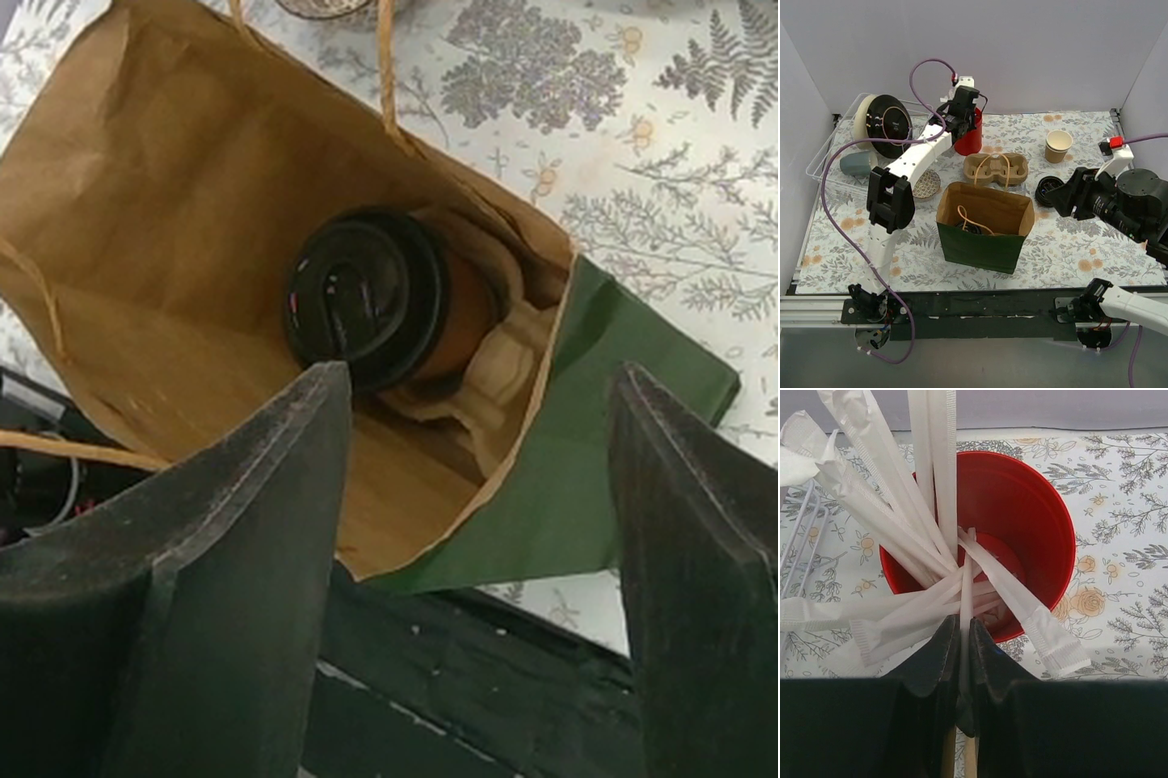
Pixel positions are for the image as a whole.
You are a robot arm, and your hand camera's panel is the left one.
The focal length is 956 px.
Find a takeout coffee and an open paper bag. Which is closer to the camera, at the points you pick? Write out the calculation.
Takeout coffee: at (367, 297), depth: about 43.8 cm
Open paper bag: at (168, 206), depth: about 39.7 cm
Depths: 39.7 < 43.8
Closer: open paper bag
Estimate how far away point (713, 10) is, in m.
0.539
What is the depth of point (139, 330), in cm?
38.6
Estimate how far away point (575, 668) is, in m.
0.483
